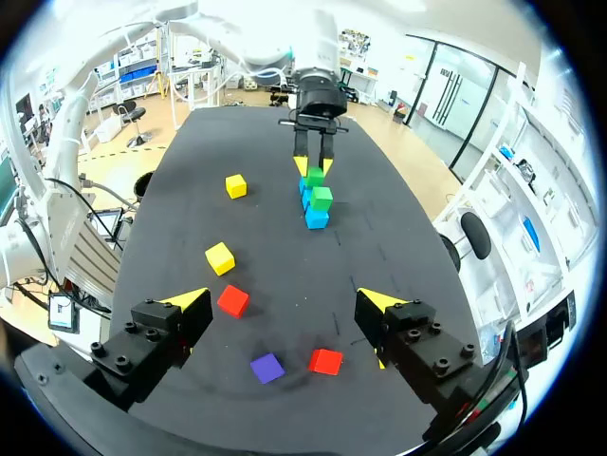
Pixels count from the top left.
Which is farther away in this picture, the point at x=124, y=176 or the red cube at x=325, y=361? the point at x=124, y=176
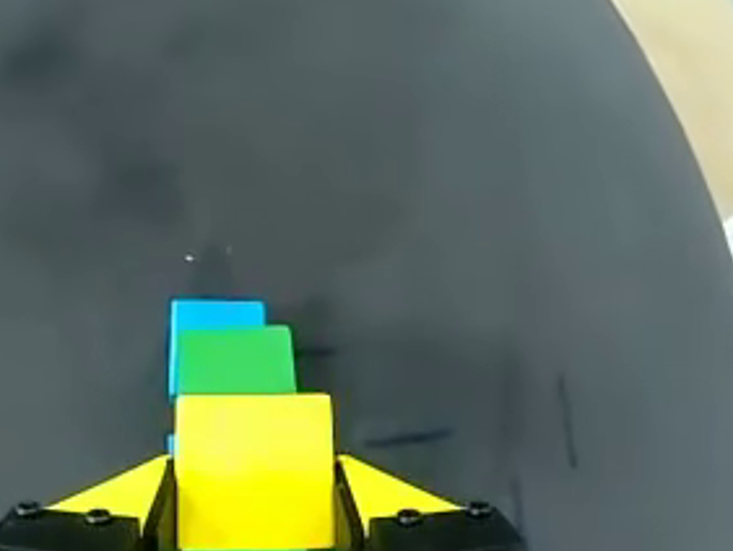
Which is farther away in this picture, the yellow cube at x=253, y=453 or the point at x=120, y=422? the point at x=120, y=422
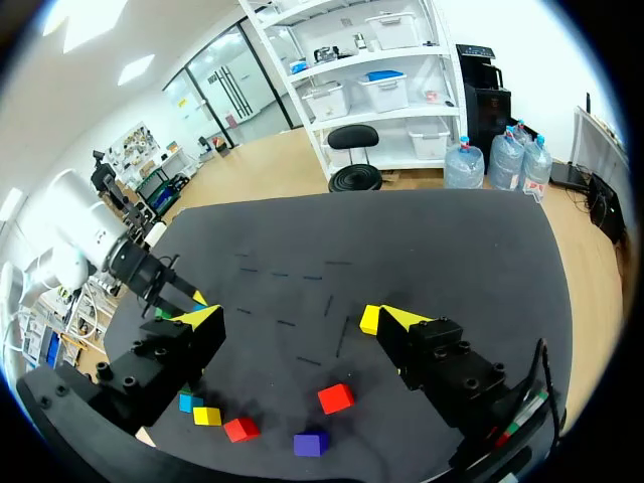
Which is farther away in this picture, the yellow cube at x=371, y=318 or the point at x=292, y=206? the point at x=292, y=206
